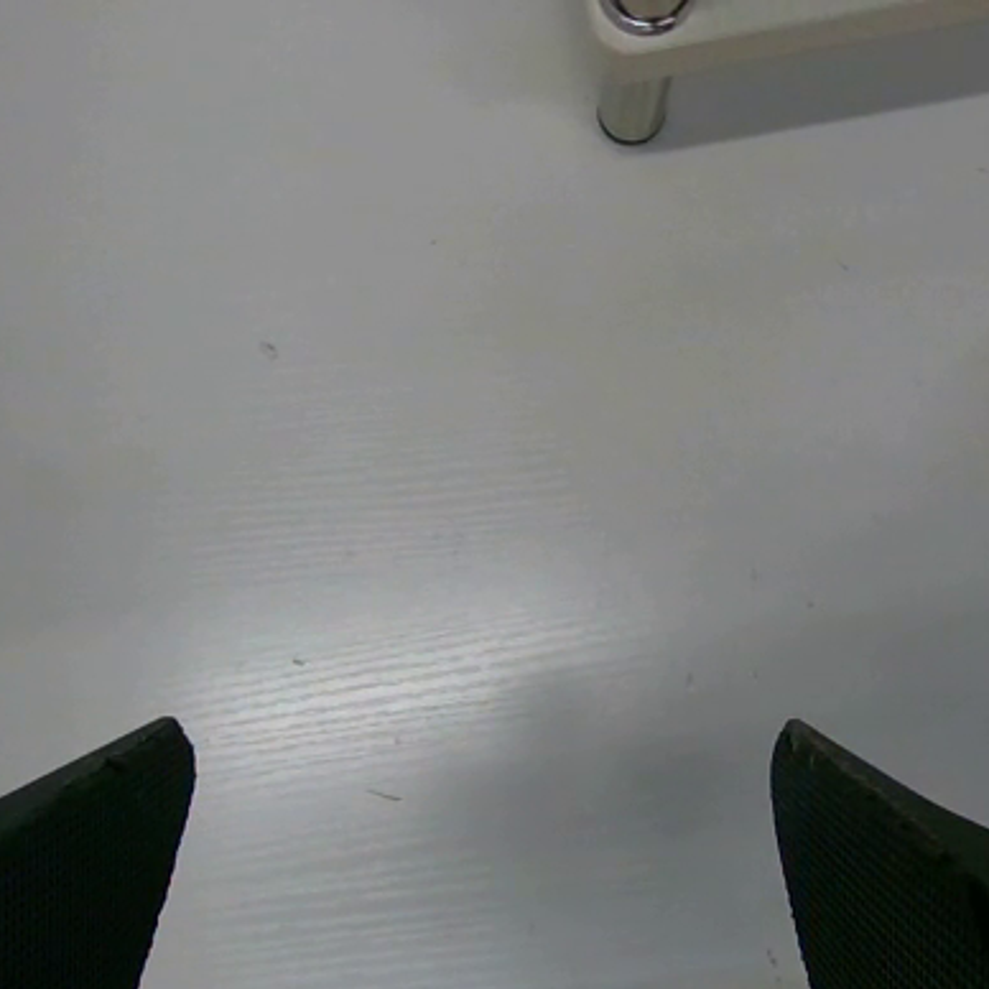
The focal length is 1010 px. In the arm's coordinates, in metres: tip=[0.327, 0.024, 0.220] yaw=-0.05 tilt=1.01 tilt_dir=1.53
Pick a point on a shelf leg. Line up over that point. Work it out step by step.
Shelf leg: pixel (635, 103)
Where the gripper would land: (512, 741)
Offset right in the picture ≈ 0.044 m
Offset up in the picture ≈ 0.224 m
Picture right, in the arm's axes = (cos(yaw), sin(yaw)) = (cos(-0.05), sin(-0.05)) = (0.999, -0.050)
Picture up, in the arm's axes = (-sin(yaw), cos(yaw)) = (0.050, 0.999)
Move = offset right × picture right + offset up × picture up = 0.044 × (0.999, -0.050) + 0.224 × (0.050, 0.999) = (0.055, 0.222) m
Goal = tip + move = (0.327, 0.024) + (0.055, 0.222) = (0.382, 0.246) m
Length of the move = √(0.055² + 0.222²) = 0.229 m
Lined up to begin with (within 0.02 m)? 0.229 ≥ 0.02, so no
